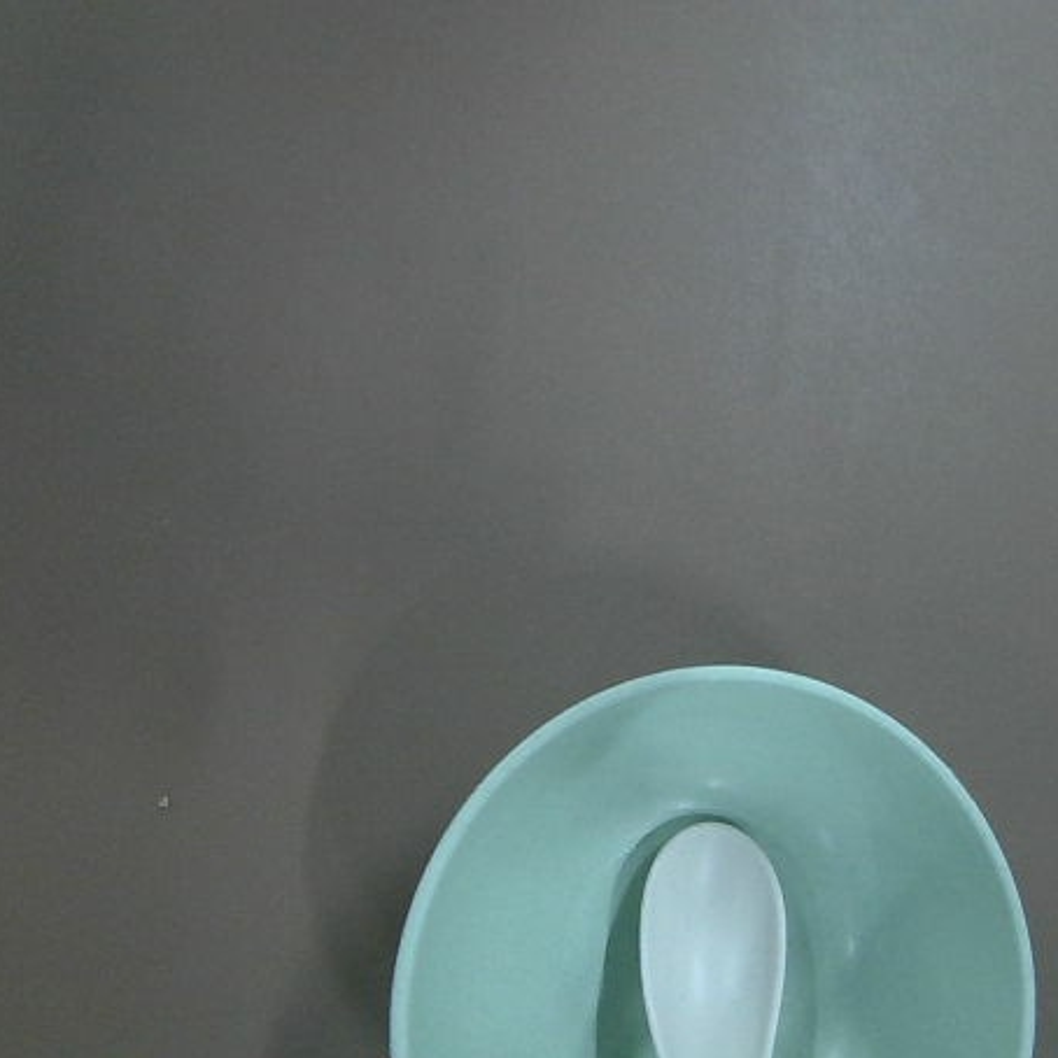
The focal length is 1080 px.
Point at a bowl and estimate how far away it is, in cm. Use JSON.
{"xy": [907, 1000], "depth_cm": 25.1}
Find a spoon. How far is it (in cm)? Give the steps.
Location: (711, 898)
Opposite edges: (642, 970), (784, 970)
Span in pixels = 784 - 642 = 142 px
True span ≈ 3.4 cm
Depth = focal length × true span / span in pixels = 1080 × 3.4 / 142 = 25.9 cm
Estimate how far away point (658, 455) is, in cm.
29.3
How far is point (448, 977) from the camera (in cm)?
21.9
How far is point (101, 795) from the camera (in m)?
0.25
